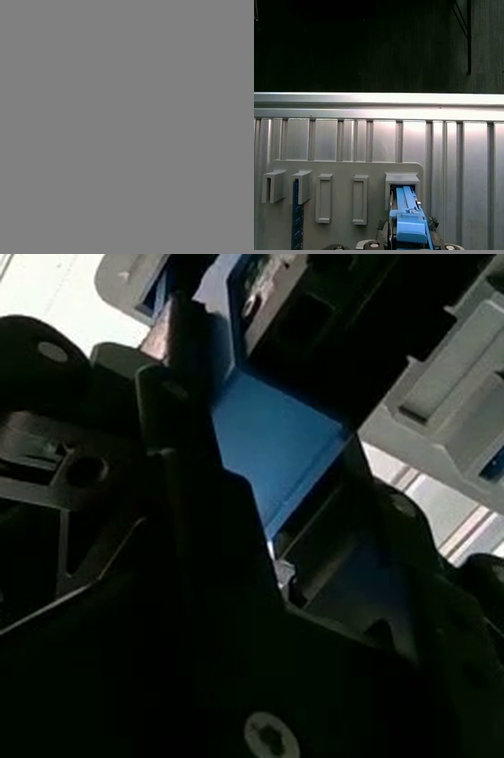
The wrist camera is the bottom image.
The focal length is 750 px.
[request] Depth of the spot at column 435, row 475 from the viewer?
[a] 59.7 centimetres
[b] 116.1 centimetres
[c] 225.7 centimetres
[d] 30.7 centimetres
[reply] d
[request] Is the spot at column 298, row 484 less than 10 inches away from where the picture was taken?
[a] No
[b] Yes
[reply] b
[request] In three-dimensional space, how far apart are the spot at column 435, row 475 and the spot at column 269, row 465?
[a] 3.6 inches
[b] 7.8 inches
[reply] b
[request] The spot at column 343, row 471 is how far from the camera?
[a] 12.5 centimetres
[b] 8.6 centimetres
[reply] a
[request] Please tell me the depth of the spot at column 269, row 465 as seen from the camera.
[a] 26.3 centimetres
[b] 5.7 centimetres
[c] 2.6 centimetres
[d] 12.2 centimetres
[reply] d
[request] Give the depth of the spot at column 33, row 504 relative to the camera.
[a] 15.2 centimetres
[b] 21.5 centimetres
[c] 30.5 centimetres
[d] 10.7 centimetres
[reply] d
